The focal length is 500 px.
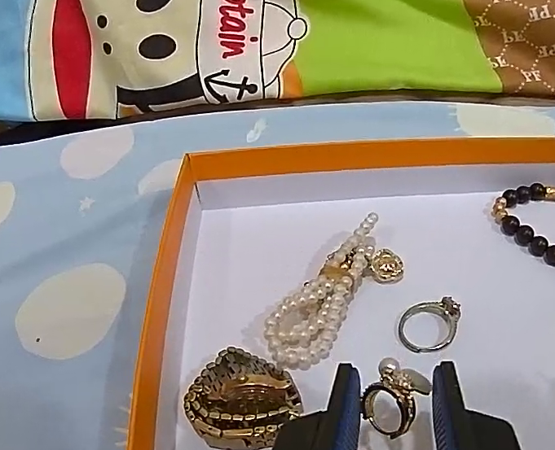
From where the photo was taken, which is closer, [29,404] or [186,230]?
[29,404]

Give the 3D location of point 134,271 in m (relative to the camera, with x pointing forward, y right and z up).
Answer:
(0.207, -0.061, -0.019)

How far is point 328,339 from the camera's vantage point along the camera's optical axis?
170 millimetres

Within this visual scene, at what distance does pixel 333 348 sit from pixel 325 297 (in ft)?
0.061

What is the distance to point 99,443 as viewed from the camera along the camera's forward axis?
15.1cm

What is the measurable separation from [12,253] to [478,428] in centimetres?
22.1

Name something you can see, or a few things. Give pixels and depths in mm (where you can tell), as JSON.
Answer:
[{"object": "orange-rimmed tray", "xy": [156, 289], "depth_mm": 161}, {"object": "gold-and-black ring", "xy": [387, 408]}]

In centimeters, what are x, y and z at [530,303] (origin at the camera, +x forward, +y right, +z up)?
(17.4, 9.7, -3.0)

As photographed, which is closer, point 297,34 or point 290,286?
point 290,286

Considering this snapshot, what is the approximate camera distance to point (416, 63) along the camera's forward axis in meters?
0.350

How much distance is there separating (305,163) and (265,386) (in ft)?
0.343

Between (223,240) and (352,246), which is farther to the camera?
(223,240)

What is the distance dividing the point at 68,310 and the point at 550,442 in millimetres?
187

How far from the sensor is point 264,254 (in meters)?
0.206

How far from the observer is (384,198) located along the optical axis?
22.3cm

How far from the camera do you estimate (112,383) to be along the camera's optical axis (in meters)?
0.168

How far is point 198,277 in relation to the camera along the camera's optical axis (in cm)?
20.0

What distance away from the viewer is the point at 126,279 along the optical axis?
0.204 m
